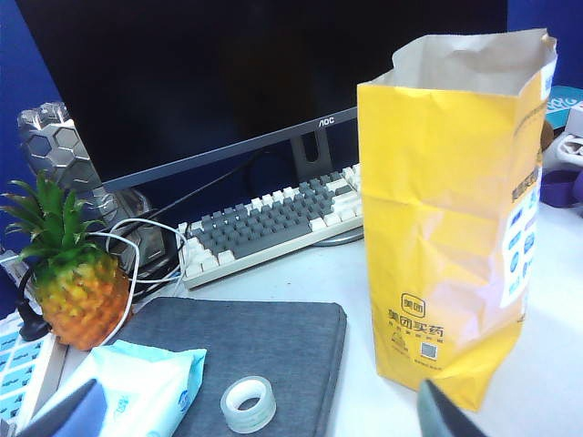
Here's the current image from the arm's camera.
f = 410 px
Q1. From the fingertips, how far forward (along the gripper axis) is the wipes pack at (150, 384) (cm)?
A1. The fingertips would draw even with the wipes pack at (150, 384) after a forward move of 19.2 centimetres.

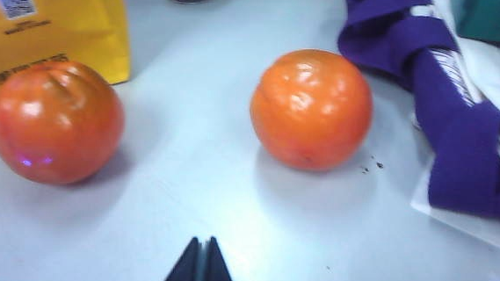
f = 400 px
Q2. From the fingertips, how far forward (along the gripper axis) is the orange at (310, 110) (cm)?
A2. The fingertips would draw even with the orange at (310, 110) after a forward move of 12.4 centimetres.

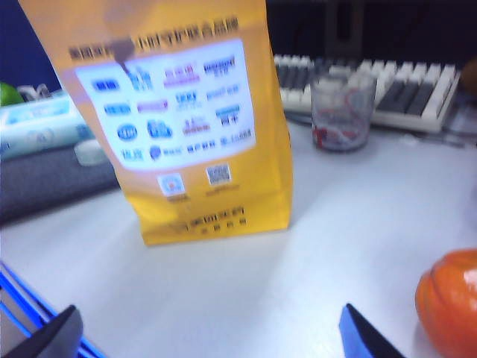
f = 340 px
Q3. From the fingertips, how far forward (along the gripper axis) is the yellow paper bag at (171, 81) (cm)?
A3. The fingertips would draw even with the yellow paper bag at (171, 81) after a forward move of 16.9 centimetres.

